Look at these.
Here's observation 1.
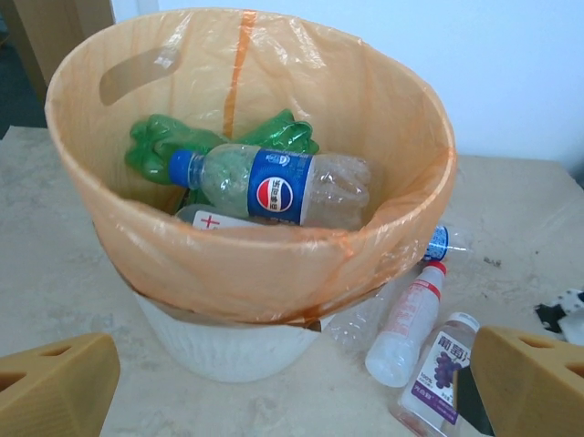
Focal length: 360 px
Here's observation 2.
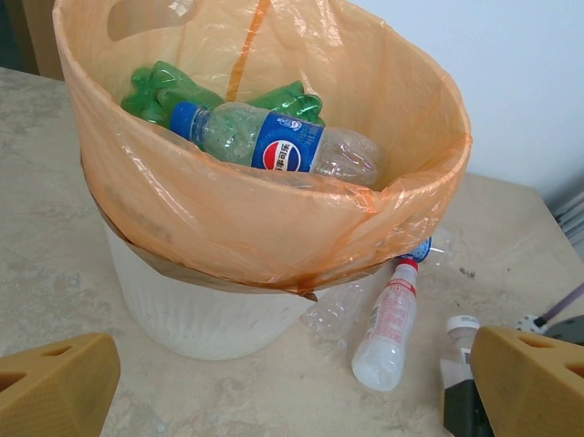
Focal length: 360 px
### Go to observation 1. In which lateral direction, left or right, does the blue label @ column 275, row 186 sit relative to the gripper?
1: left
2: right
1

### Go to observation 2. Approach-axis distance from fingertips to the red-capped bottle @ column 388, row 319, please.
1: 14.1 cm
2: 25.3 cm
2

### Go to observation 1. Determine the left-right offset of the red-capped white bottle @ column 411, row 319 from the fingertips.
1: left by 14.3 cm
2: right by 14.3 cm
2

